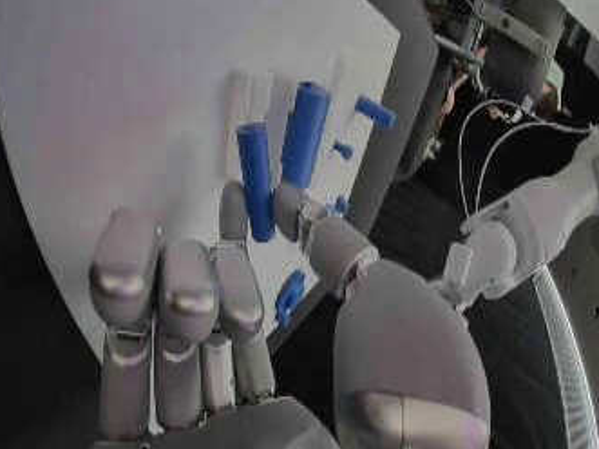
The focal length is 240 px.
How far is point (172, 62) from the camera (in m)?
0.094
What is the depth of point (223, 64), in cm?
11.4
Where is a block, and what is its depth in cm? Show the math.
Position in the image: (303, 114)
Edge pixels: (286, 131), (322, 139)
Size in pixels = √((322 - 286)² + (139 - 131)²) = 37 px
True size ≈ 2.5 cm
Depth = focal length · true size / size in pixels = 240 · 2.5 / 37 = 16.2 cm
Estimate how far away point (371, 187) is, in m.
0.528
